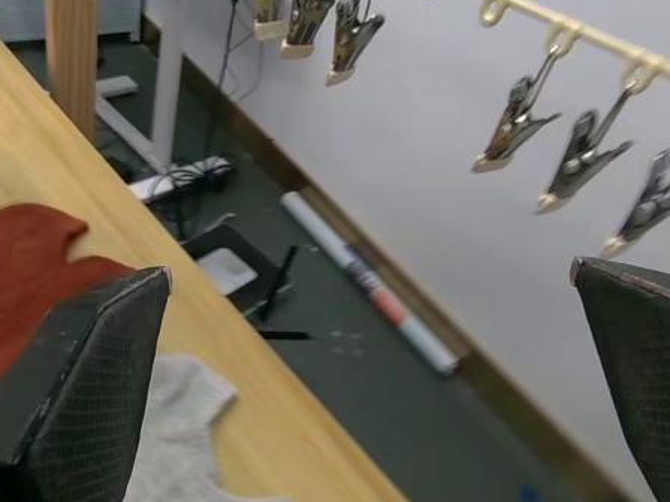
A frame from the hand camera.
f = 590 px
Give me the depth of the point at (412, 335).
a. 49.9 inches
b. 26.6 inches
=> a
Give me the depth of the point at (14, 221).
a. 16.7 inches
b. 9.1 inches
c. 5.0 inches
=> a
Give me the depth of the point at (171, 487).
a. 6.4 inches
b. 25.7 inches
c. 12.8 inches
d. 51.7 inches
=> c
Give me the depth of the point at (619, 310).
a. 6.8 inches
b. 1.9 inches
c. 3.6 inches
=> c
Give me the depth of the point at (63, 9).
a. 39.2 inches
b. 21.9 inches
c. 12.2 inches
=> b
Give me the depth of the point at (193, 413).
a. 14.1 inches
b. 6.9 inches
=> a
